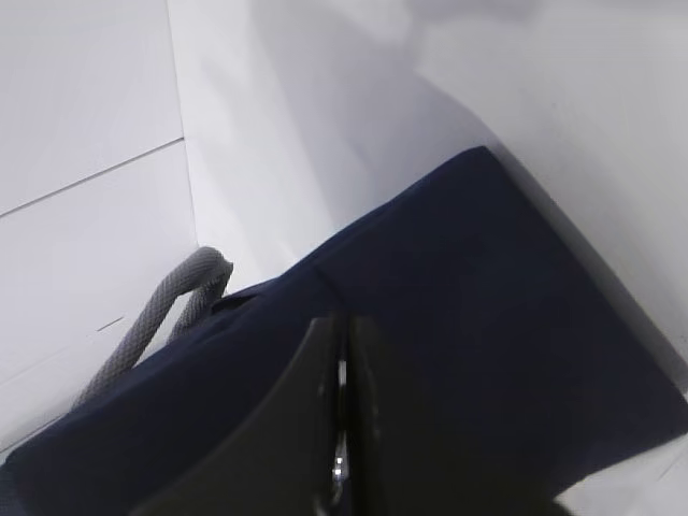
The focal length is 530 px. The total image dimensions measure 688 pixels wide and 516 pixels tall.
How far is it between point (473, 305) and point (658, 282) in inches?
2.79

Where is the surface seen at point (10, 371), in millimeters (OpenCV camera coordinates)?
(-476, 189, 754)

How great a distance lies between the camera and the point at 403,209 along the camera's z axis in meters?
0.20

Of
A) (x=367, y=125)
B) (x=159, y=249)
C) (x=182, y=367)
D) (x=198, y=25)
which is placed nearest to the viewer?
(x=182, y=367)

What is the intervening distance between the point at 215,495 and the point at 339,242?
0.14m

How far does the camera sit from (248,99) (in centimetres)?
41.3

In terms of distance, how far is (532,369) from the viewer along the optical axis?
186 millimetres

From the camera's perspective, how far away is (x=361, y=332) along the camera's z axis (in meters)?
0.10

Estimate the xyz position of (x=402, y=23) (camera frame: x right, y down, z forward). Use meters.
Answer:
(0.025, -0.097, 0.238)

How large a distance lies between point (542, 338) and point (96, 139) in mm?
506

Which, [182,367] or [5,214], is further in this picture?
[5,214]

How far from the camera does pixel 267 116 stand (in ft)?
1.31

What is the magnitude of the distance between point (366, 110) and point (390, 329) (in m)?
0.15

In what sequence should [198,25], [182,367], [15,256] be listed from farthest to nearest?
[15,256]
[198,25]
[182,367]

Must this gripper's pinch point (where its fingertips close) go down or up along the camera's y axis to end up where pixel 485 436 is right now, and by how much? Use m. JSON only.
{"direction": "down", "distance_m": 0.040}

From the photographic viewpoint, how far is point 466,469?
0.07 m

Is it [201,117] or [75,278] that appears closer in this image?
[201,117]

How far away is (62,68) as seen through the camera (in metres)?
0.47

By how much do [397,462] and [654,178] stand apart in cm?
15.6

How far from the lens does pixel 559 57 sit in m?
0.18

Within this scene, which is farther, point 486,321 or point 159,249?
point 159,249

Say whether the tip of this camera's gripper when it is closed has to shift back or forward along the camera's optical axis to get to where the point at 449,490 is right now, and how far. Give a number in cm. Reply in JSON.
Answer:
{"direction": "back", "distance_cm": 6.2}

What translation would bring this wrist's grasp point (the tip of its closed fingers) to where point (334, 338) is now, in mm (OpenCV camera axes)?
(-1, -6, -18)

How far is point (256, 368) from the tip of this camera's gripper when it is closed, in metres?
0.05

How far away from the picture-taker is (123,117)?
55.4cm

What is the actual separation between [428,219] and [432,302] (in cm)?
3.2

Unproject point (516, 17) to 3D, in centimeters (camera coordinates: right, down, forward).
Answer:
(6.1, -7.9, 19.0)
